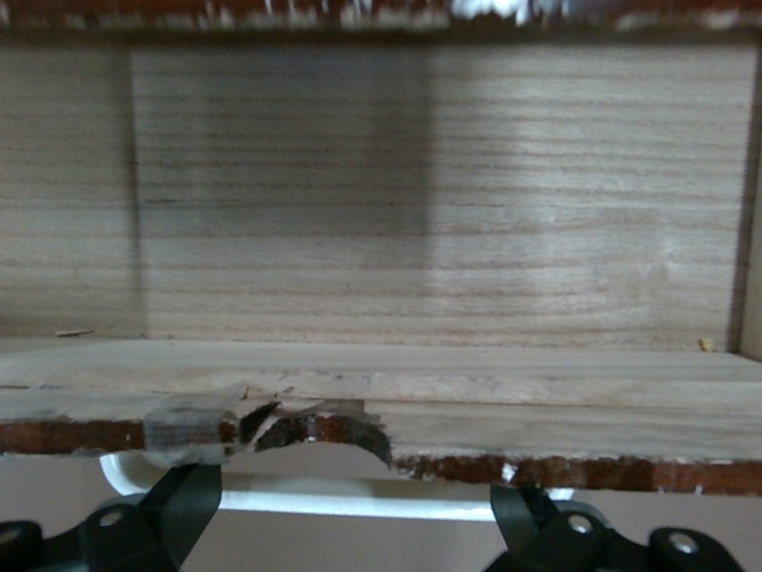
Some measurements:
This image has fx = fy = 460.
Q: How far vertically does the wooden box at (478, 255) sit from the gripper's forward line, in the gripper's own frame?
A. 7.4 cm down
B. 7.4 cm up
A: B.
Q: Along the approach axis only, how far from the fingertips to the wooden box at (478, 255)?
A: 2.4 cm
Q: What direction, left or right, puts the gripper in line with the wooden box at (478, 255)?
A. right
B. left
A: A.
